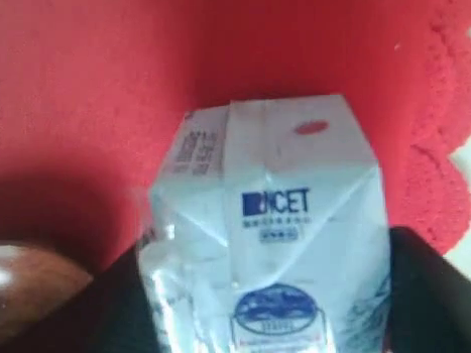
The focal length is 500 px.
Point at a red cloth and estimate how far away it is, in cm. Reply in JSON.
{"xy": [112, 17], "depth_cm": 12.3}
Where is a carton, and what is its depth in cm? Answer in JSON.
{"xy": [264, 256], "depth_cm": 8.8}
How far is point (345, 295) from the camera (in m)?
0.093
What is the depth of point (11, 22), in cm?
12.1
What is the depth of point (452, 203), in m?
0.156
